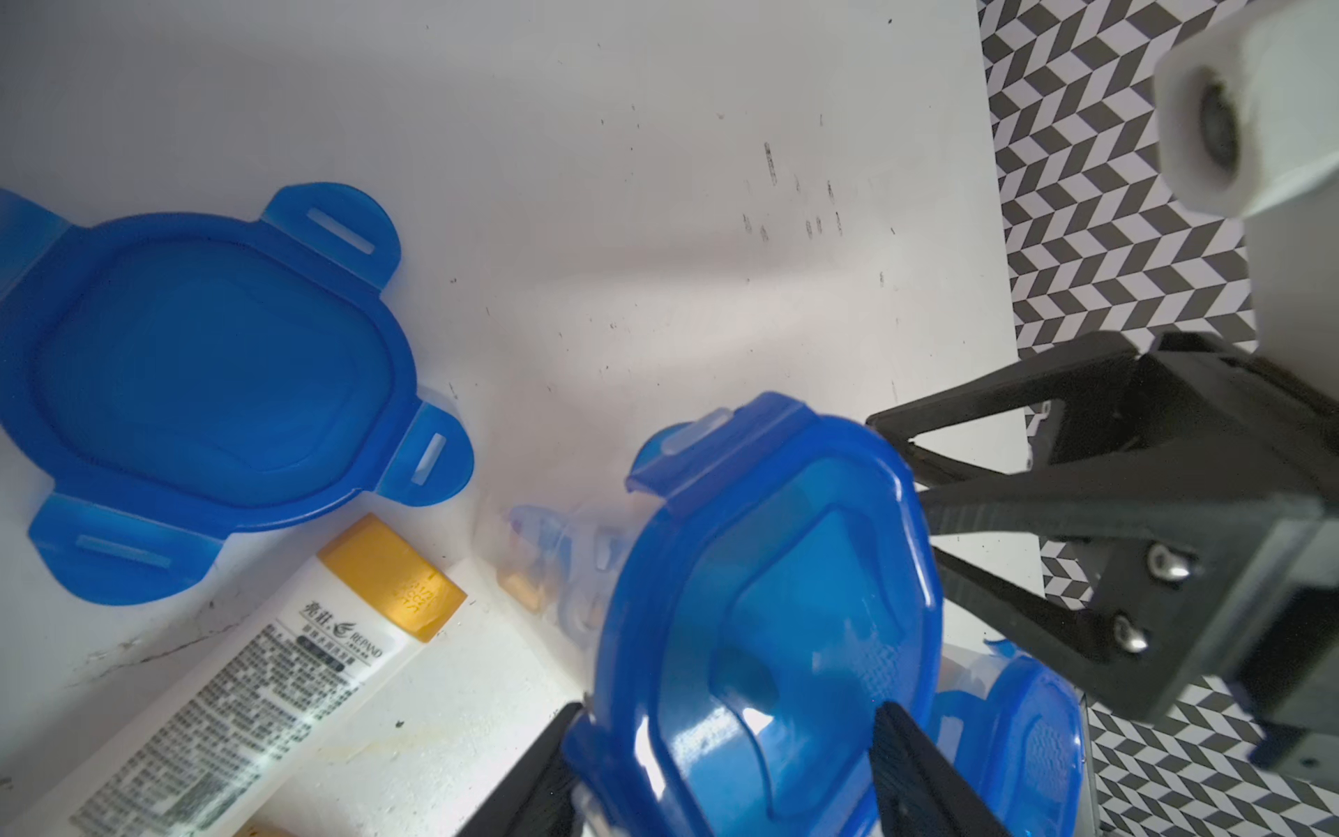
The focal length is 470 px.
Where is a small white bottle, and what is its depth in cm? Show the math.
Location: (188, 771)
Endpoints: (195, 669), (287, 773)
Size in the image = sqrt((287 - 195)^2 + (773 - 669)^2) = 139 px
Physical size: about 3.9 cm
Depth = focal length * physical size / size in the image = 470 * 3.9 / 139 = 13.2 cm
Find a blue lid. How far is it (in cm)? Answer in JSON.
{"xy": [211, 402], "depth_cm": 13.9}
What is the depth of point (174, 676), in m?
0.140
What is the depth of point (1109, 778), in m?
0.603
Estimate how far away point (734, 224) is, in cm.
27.0
